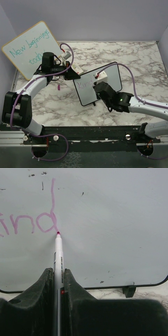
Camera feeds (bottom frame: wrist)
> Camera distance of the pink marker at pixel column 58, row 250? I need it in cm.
16.0 centimeters.
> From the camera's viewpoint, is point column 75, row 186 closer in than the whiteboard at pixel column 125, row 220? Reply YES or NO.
YES.
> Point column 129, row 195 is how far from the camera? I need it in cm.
16.7 centimeters.
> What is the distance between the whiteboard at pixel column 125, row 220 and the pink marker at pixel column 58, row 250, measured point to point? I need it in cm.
8.9 centimeters.
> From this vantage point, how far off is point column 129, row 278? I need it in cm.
26.7 centimeters.
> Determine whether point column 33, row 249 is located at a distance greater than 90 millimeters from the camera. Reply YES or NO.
YES.
